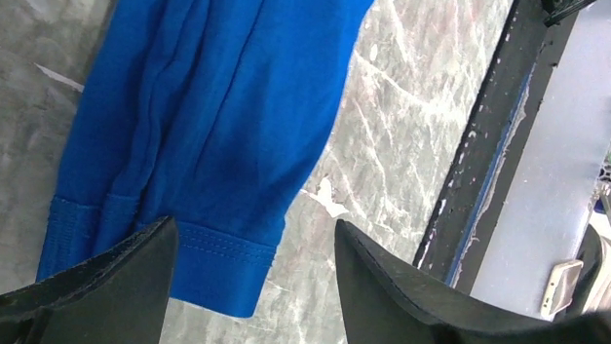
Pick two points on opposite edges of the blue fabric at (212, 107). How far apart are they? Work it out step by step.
Real size ≈ 9.2 cm
Edge pixels: (96, 60), (322, 151)
Size in pixels = √((322 − 96)² + (151 − 60)²) = 244 px
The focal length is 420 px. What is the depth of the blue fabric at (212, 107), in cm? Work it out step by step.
Distance from the camera = focal length × real size ÷ size in pixels = 420 × 9.2 ÷ 244 = 15.8 cm
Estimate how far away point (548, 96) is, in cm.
41.9
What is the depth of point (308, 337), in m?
0.250
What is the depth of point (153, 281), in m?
0.119
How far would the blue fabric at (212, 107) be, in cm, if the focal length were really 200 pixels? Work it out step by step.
Distance from the camera = focal length × real size ÷ size in pixels = 200 × 9.2 ÷ 244 = 7.5 cm
